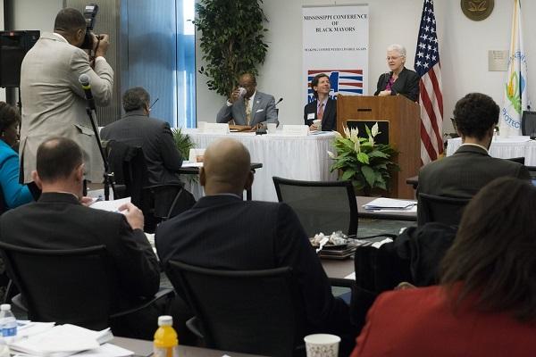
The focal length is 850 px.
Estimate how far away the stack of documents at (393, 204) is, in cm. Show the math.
Endpoints: (365, 203), (416, 204)
Real size ≈ 26.8 cm
Size in pixels = √((416 - 365)² + (204 - 203)²) = 51 px
Depth = focal length · real size / size in pixels = 850 · 26.8 / 51 = 446.7 cm
